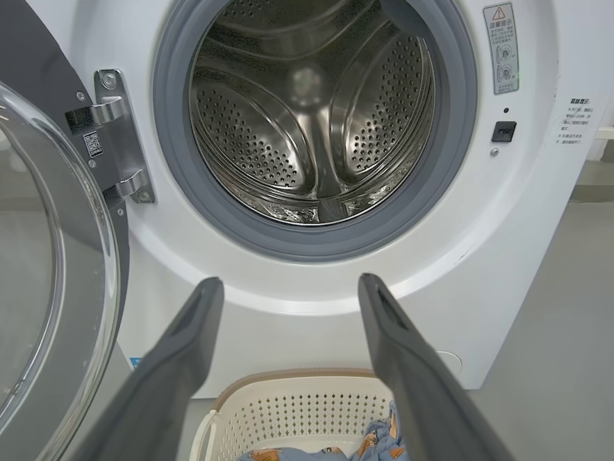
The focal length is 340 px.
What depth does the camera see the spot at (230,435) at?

Its depth is about 18.2 in.

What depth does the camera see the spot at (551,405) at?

Its depth is about 22.2 in.

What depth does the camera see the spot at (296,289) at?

Its depth is about 17.9 in.

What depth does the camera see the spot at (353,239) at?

Its depth is about 16.5 in.

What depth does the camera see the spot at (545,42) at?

Its depth is about 11.7 in.

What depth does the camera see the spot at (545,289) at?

Its depth is about 31.6 in.

